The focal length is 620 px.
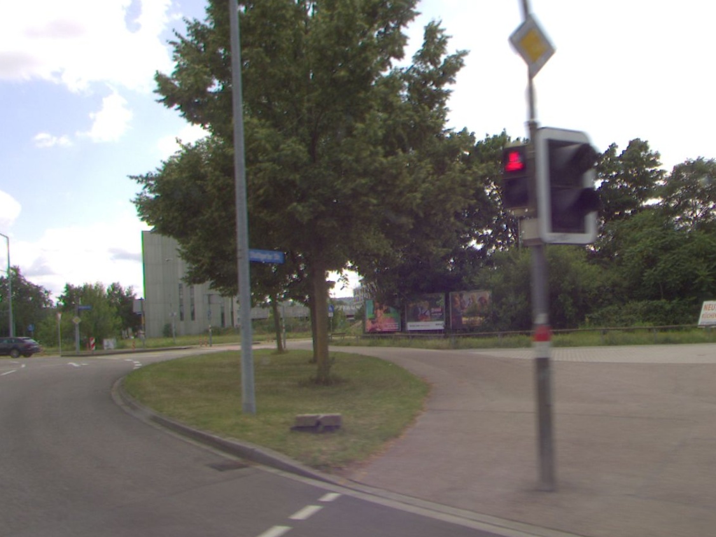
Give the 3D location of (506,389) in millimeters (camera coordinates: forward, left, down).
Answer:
(13138, -3214, 2517)

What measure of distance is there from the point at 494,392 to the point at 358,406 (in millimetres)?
2942

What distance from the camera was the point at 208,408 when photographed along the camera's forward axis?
11.9 metres

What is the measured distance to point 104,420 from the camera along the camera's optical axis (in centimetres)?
1158

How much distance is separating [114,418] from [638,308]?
33502mm

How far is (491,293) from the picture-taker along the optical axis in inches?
1728

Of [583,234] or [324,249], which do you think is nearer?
[583,234]

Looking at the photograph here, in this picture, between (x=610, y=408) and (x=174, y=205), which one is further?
(x=174, y=205)

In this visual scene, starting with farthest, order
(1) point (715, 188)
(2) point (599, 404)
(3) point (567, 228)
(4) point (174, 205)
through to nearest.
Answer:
(1) point (715, 188)
(4) point (174, 205)
(2) point (599, 404)
(3) point (567, 228)

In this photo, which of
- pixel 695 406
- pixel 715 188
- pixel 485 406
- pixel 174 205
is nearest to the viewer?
pixel 695 406

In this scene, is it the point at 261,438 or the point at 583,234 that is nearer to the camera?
the point at 583,234

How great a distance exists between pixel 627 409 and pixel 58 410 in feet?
36.1

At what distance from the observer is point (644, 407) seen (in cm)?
941

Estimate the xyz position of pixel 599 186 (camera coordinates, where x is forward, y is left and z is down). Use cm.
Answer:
(541, -216, -72)

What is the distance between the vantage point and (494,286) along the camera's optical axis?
132 feet

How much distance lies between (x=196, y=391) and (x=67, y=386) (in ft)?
18.4

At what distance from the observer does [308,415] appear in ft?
35.5

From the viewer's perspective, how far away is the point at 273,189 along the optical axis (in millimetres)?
13353

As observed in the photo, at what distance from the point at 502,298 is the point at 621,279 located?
320 inches

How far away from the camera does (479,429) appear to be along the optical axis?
28.5 ft

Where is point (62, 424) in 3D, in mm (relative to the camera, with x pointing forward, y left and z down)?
(11388, 4950, 2566)

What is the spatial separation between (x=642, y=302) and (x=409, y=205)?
3094 cm

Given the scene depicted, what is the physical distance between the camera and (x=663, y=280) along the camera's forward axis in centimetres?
3982
